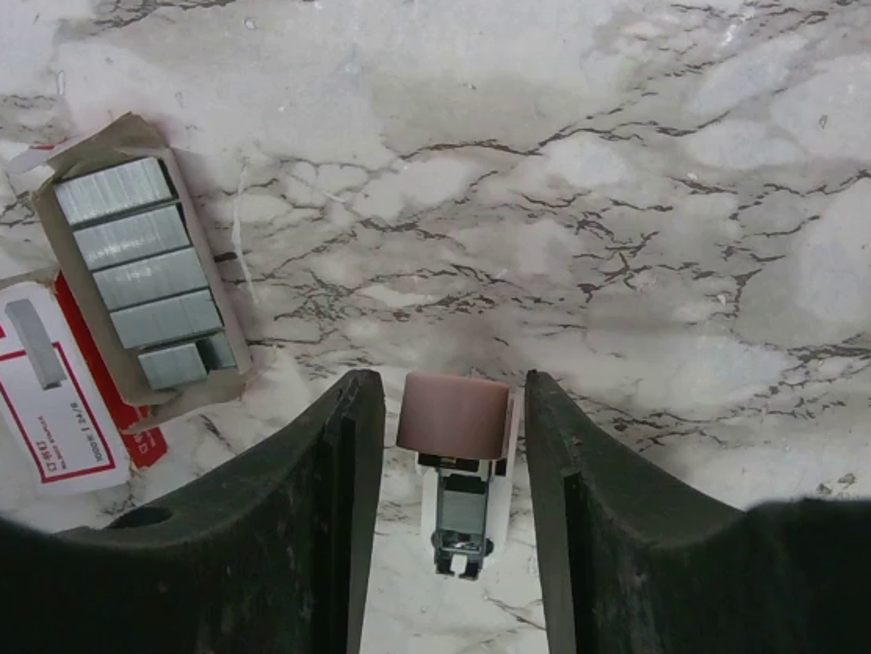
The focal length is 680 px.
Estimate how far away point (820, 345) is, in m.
0.19
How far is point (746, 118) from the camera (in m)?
0.17
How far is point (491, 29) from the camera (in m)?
0.17
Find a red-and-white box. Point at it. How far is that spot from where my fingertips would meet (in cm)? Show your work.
Where the fingertips would meet: at (451, 385), depth ~ 14.9 cm
Red-and-white box: at (16, 319), depth ~ 19.7 cm
Forward = object depth - fingertip depth = 19.7 - 14.9 = 4.8 cm
Right of the fingertips ~ -12.9 cm
Down from the fingertips ~ -1.3 cm
Total distance = sqrt(forward**2 + right**2 + down**2) = sqrt(4.8**2 + (-12.9)**2 + (-1.3)**2) = 13.8 cm
